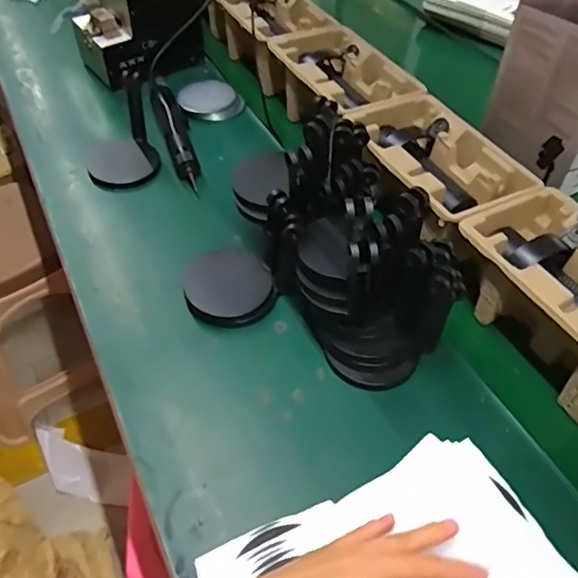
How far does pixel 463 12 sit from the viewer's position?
1.073 m

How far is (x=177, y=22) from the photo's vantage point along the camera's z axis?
89.3cm

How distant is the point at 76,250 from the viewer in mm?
679

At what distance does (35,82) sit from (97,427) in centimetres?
77.6

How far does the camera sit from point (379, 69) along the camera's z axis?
84.8cm

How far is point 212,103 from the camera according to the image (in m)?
0.881

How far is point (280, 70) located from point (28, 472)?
104.8cm

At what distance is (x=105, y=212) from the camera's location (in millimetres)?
721

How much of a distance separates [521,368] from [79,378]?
0.956m

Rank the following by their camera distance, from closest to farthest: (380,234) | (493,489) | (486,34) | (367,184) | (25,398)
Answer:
(493,489) < (380,234) < (367,184) < (486,34) < (25,398)

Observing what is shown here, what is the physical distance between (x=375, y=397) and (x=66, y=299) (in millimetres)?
804

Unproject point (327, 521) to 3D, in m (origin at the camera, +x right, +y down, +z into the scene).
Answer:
(0.026, 0.160, 0.398)

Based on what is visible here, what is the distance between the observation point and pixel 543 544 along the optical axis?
39.4 centimetres

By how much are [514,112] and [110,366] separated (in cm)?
62.8

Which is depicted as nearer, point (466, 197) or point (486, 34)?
point (466, 197)

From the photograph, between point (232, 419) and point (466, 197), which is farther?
point (466, 197)

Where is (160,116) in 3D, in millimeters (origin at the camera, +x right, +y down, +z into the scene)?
(-197, -265, 842)

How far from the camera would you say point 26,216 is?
1.114 m

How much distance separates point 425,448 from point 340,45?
2.214 ft

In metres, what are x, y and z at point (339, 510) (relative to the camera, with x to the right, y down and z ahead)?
(0.035, 0.154, 0.403)

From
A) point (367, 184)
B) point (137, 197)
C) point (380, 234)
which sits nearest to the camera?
point (380, 234)

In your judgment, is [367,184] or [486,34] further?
[486,34]

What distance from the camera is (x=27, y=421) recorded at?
1.262 metres
